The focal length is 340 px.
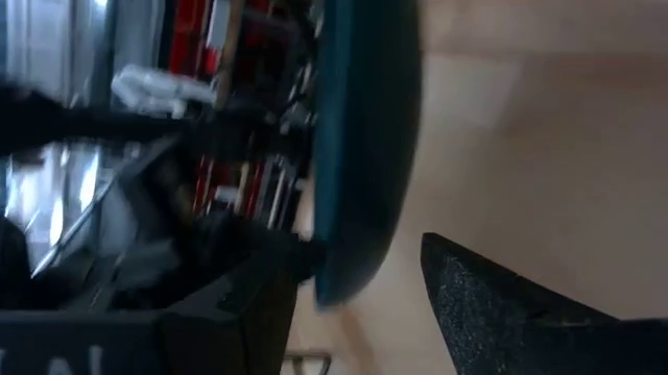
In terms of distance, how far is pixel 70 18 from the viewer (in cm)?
318.0

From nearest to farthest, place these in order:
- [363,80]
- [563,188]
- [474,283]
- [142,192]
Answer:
[474,283], [363,80], [563,188], [142,192]

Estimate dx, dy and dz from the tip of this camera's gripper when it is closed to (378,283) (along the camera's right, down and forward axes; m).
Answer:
(0.027, 0.063, 0.188)

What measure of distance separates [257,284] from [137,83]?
233.7cm

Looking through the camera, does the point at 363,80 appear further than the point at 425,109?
No

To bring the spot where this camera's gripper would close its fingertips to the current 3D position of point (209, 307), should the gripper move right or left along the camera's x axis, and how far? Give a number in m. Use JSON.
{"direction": "left", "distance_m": 0.033}

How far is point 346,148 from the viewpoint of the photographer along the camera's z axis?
0.11 m

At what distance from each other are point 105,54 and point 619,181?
424.9 cm

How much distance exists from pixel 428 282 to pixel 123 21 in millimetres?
4193

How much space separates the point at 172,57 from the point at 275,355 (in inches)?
135.65

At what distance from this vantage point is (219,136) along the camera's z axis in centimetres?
47.6

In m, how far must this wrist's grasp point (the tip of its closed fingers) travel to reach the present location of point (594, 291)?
0.10

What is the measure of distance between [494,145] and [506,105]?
0.02 m

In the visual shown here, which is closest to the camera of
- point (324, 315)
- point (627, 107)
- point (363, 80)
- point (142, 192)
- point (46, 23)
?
point (363, 80)

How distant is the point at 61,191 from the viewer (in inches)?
146.29

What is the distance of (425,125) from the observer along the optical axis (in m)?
0.27

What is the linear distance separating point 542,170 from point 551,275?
51mm

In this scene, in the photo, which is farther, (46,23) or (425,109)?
(46,23)

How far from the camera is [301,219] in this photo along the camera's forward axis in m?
0.54

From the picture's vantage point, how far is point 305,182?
54.2 cm

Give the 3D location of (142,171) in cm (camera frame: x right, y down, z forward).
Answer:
(-10.1, -1.0, 17.6)

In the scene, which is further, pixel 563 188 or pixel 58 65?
pixel 58 65

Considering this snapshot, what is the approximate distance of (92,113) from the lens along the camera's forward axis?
414mm

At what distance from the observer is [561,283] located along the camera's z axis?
150 mm

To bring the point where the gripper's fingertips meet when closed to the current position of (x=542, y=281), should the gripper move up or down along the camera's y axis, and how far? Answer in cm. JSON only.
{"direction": "down", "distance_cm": 2.4}

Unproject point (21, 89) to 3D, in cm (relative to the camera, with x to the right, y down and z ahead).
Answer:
(-35.7, -11.5, 38.0)

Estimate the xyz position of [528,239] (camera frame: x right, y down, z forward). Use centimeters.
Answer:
(9.7, 2.4, 16.9)
